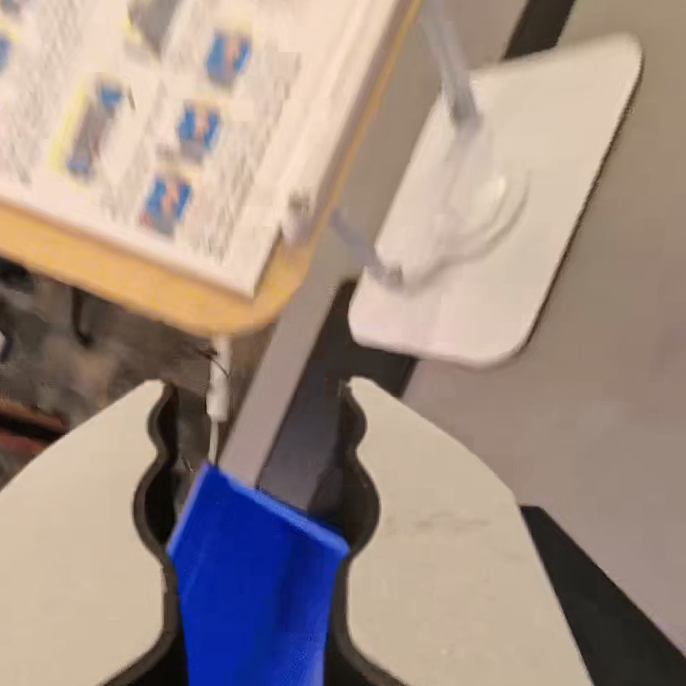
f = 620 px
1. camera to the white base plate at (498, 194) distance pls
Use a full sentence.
Measured from the camera, the white base plate at (498, 194) is 47.7 cm away.
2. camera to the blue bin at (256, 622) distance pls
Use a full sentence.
Measured from the camera, the blue bin at (256, 622) is 46.8 cm away.
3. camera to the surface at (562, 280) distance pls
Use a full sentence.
Measured from the camera, the surface at (562, 280) is 42.6 cm away.
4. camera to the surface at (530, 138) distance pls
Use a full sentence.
Measured from the camera, the surface at (530, 138) is 48.6 cm away.
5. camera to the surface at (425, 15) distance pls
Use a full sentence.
Measured from the camera, the surface at (425, 15) is 43.6 cm away.
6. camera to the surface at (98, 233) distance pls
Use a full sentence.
Measured from the camera, the surface at (98, 233) is 34.4 cm away.
